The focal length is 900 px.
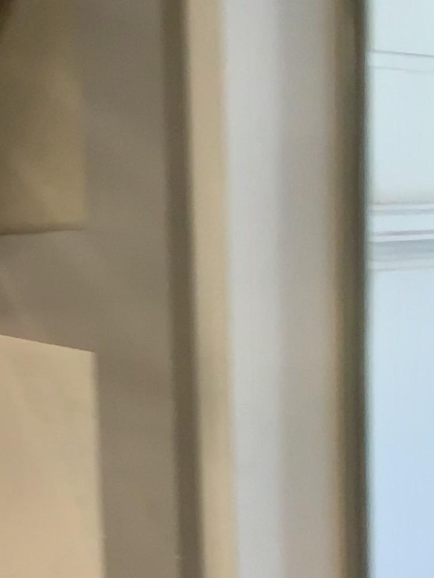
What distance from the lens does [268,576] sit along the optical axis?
226cm

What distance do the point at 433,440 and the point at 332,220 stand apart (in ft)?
2.77

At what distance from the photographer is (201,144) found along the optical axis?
2228mm

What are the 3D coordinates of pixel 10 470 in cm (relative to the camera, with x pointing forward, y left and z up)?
(328, 77, -68)

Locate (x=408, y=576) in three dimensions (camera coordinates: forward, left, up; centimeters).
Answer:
(265, -57, -85)

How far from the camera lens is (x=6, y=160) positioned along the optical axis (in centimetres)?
301

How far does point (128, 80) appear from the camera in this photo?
2414 mm

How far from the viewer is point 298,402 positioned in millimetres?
2259

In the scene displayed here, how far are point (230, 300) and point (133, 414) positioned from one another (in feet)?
1.43

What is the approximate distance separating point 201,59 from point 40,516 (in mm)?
1727

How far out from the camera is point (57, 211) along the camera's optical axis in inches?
103

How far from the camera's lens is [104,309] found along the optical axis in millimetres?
2497

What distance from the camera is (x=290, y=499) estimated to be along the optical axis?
7.43 ft

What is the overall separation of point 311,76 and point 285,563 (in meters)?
1.20

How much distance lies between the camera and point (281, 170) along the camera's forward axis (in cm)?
221

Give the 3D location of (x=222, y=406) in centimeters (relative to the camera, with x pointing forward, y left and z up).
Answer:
(225, -1, -30)
